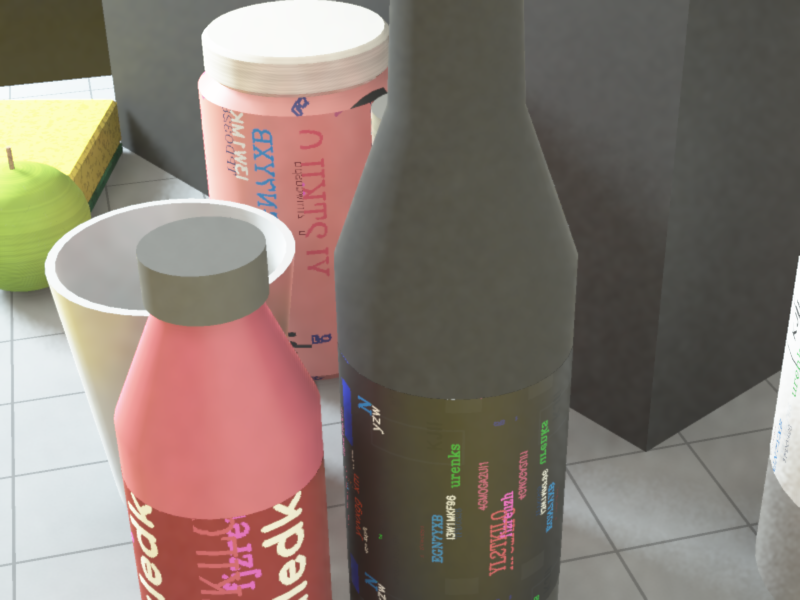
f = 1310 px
nearer the camera? the spot at pixel (x=361, y=86) or the spot at pixel (x=478, y=354)
The spot at pixel (x=478, y=354)
For this image, determine the depth of the spot at pixel (x=210, y=226).
Roughly 0.312m
Which one's nearer, the bottle at (x=220, y=427) or the spot at pixel (x=538, y=29)?
The bottle at (x=220, y=427)
Estimate the true distance between the bottle at (x=220, y=427) and the spot at pixel (x=534, y=590).
Roughly 0.102m
How far away does the spot at pixel (x=734, y=72) sit from the point where this was shot?
Roughly 0.424m
is the spot at pixel (x=534, y=590) further away than 0.78m from cam
No
i need the depth for the spot at pixel (x=371, y=502)
Roughly 0.335m
how far away is the spot at pixel (x=371, y=502) from the spot at pixel (x=361, y=86)
Roughly 0.187m
